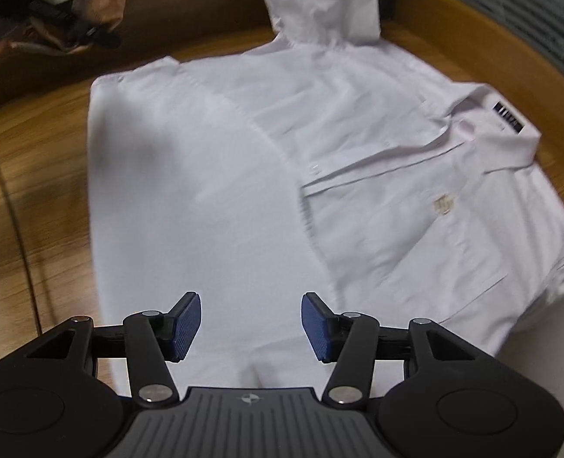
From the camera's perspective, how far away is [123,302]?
228mm

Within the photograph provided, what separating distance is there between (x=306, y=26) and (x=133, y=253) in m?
0.404

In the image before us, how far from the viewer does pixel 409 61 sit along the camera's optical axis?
46.2 cm

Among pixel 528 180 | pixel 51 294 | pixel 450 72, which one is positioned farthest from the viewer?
pixel 450 72

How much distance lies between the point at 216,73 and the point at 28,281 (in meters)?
0.336

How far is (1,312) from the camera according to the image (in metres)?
0.212

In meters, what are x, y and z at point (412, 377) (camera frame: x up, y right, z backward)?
(-0.032, 0.029, -0.063)

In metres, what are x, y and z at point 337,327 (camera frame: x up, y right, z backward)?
(-0.031, 0.018, -0.100)

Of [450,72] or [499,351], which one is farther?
[450,72]

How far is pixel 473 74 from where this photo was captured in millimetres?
475

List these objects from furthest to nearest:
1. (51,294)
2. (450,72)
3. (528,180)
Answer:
1. (450,72)
2. (528,180)
3. (51,294)

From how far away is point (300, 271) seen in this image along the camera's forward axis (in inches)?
9.90

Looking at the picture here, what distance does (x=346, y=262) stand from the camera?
0.263 metres

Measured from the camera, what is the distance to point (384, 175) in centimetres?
31.5

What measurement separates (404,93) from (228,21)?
32.2 centimetres

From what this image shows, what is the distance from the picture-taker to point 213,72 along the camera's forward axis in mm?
398

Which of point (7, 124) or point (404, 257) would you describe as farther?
point (7, 124)

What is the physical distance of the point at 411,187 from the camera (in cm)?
31.0

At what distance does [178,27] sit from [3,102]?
0.333 meters

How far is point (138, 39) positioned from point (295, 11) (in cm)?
25.3

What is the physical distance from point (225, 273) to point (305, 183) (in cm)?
11.2

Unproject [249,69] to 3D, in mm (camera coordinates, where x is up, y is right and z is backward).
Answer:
(214, -40, -403)

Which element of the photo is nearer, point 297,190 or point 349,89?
point 297,190
